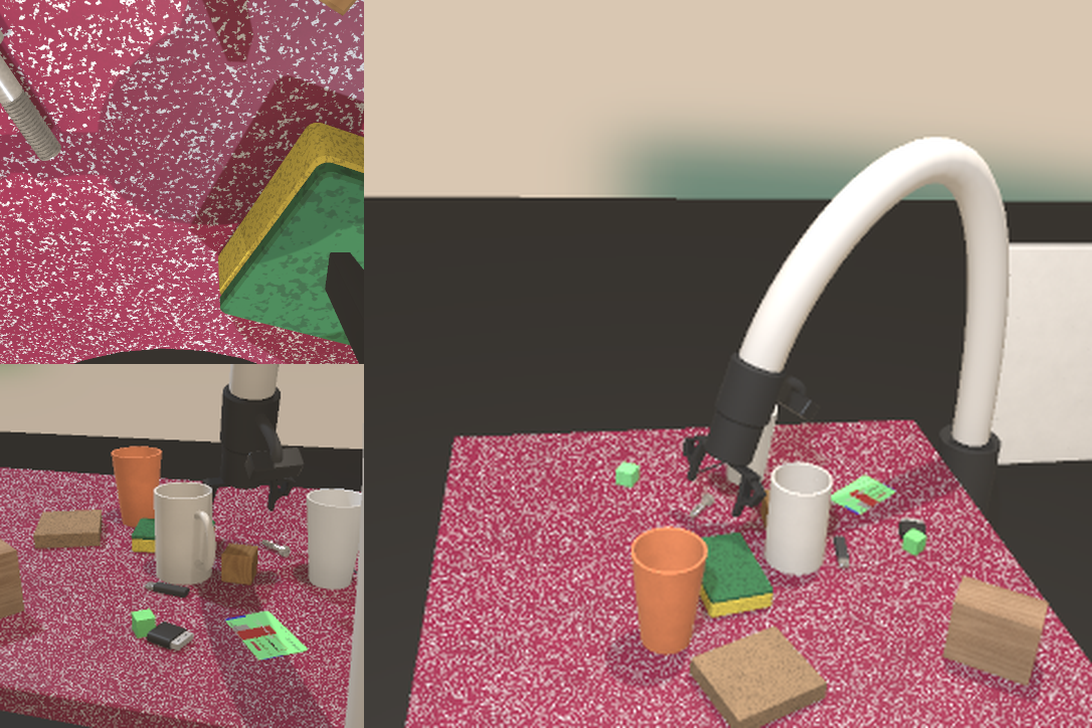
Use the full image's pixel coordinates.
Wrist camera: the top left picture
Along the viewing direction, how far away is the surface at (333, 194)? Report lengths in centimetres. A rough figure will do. 16cm
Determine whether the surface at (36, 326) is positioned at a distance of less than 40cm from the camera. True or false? true
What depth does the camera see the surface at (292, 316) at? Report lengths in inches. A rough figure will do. 8in
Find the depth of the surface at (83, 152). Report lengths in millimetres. 186mm
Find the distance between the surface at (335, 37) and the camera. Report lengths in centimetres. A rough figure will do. 16cm
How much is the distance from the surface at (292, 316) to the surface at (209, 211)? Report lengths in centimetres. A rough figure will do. 5cm
